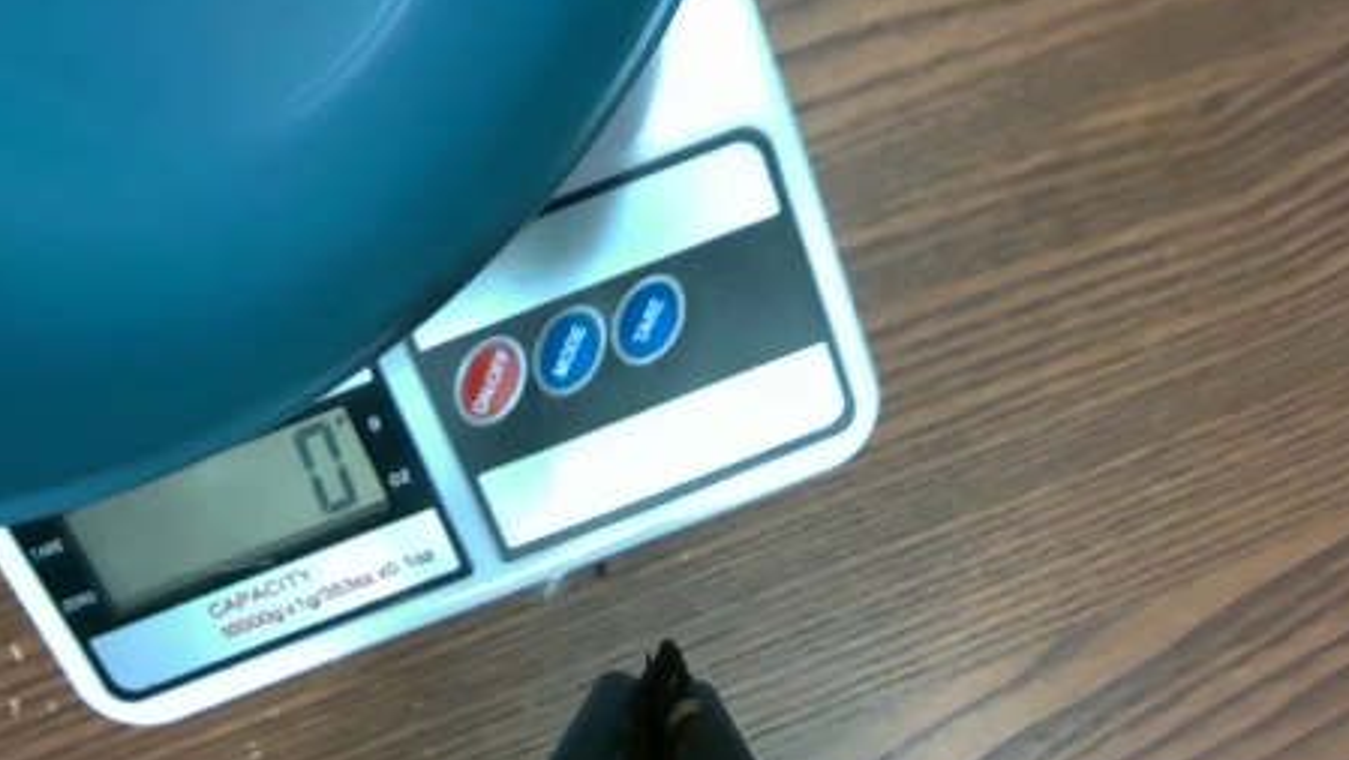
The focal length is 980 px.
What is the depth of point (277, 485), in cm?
16.6
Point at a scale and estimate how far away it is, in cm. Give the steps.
Location: (635, 383)
Edges: (137, 722), (810, 173)
Apparent size = sqrt((810 - 137)**2 + (722 - 173)**2) = 869 px
Real size ~ 15.3 cm
Distance from the camera = focal length * real size / apparent size = 980 * 15.3 / 869 = 17.3 cm
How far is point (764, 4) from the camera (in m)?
0.179
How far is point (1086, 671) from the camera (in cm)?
19.9
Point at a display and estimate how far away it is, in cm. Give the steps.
Location: (280, 488)
Edges: (95, 568), (368, 457)
Apparent size = sqrt((368 - 95)**2 + (568 - 457)**2) = 295 px
Real size ~ 5.1 cm
Distance from the camera = focal length * real size / apparent size = 980 * 5.1 / 295 = 16.9 cm
